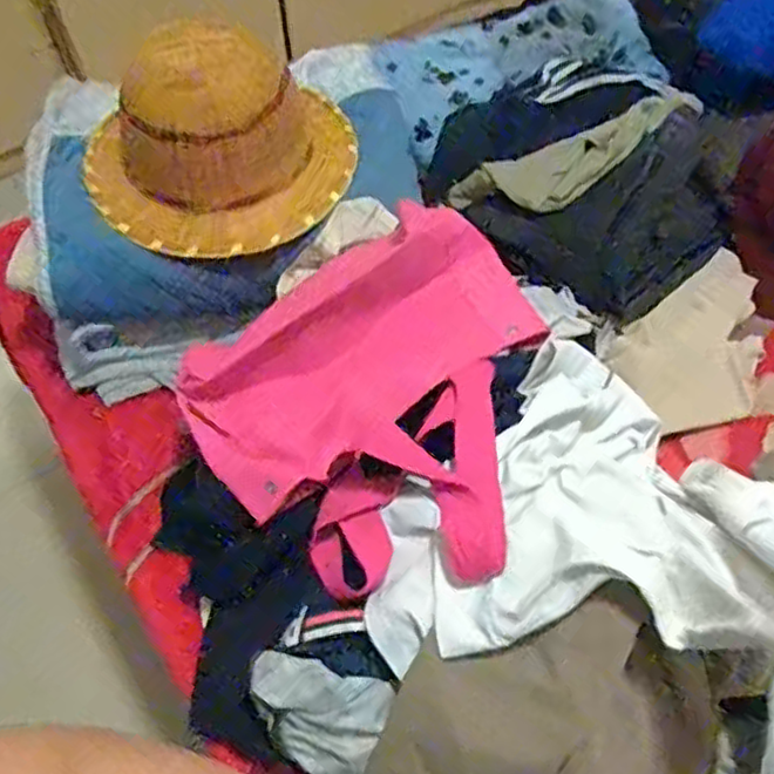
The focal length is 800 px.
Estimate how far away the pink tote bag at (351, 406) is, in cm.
77.9
